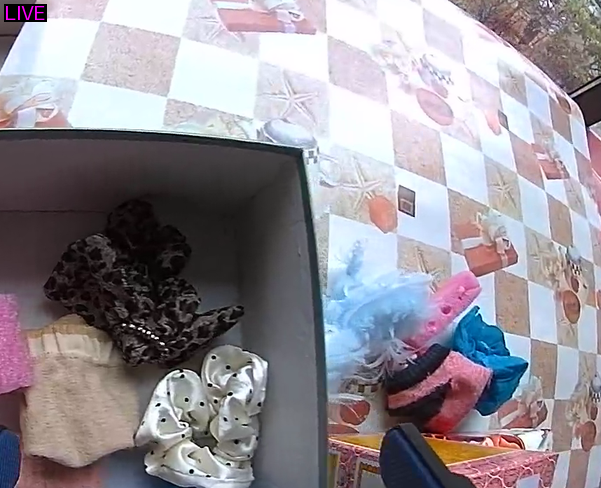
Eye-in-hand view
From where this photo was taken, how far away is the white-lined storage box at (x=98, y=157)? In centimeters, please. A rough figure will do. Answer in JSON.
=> {"result_cm": 18}
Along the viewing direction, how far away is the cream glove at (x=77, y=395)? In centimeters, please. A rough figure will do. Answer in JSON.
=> {"result_cm": 18}
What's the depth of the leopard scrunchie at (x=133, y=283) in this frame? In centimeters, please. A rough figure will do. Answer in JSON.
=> {"result_cm": 22}
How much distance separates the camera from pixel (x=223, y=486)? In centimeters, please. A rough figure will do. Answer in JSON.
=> {"result_cm": 19}
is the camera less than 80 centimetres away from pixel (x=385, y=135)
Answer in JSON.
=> {"result": true}
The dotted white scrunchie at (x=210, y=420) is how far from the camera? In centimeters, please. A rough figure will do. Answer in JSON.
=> {"result_cm": 21}
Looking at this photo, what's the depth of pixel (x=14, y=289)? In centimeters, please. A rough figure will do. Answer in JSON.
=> {"result_cm": 21}
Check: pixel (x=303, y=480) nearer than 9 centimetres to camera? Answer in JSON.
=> {"result": false}
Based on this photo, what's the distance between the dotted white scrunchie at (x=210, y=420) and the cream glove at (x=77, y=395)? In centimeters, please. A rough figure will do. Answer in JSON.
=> {"result_cm": 7}
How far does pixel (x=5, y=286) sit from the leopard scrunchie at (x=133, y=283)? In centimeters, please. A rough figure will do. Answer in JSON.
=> {"result_cm": 8}
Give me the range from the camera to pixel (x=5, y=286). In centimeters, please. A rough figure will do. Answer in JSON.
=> {"result_cm": 21}
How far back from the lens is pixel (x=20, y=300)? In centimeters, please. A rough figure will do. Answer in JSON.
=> {"result_cm": 21}
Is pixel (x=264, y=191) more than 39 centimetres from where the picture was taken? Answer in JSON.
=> {"result": false}
